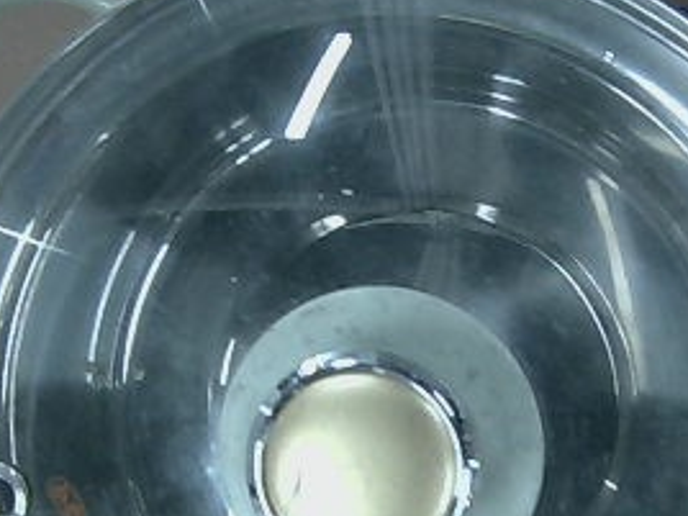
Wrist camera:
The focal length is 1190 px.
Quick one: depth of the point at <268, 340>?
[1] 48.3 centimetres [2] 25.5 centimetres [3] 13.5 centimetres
[2]
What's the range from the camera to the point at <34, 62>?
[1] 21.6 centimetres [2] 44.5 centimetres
[2]
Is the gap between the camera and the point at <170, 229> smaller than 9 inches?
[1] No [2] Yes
[1]
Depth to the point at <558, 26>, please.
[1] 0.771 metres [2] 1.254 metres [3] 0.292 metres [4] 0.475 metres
[3]
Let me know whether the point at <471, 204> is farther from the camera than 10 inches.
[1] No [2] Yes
[2]
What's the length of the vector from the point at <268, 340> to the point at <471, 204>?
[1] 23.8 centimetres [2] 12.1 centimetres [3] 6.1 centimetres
[2]
